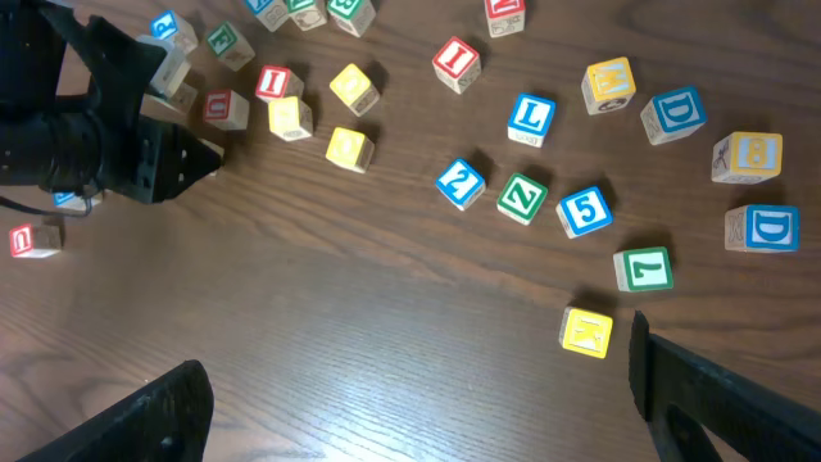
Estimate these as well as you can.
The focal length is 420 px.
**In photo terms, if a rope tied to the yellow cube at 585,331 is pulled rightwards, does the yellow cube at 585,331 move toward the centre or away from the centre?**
Away from the centre

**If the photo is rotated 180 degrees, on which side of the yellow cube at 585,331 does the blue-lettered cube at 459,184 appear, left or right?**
Right

